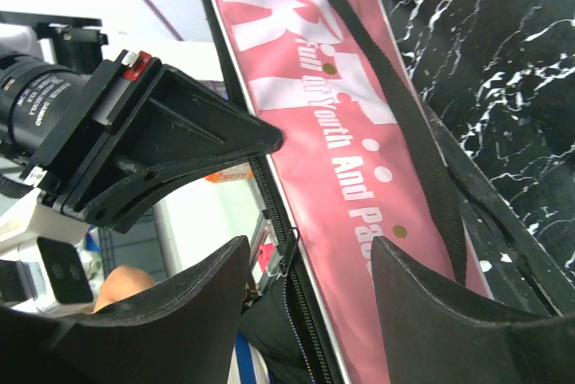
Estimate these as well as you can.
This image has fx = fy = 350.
the bag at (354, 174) depth	214 mm
